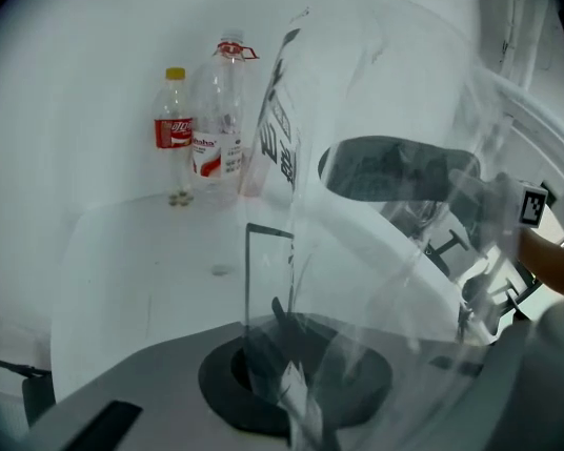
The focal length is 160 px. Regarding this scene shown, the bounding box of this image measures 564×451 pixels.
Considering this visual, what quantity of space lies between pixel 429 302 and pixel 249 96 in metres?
0.581

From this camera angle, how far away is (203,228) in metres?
0.270

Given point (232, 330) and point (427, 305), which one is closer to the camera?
point (232, 330)

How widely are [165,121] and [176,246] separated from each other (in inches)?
7.80

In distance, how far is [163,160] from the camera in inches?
9.40

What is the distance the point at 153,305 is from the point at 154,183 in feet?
0.784

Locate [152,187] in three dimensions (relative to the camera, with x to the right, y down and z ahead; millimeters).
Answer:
(-267, -81, 275)

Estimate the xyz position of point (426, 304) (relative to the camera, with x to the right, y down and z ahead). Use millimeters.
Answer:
(314, 168, 245)

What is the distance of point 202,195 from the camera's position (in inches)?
12.22

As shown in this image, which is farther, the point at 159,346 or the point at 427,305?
the point at 427,305

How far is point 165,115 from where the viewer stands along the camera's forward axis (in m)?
0.193

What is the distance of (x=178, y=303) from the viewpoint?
0.540 feet

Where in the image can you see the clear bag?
[395, 94]

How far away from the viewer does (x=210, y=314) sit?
0.167 metres

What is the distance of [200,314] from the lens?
16.2 cm

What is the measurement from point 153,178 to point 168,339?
0.935ft

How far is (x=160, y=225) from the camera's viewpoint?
0.812 feet
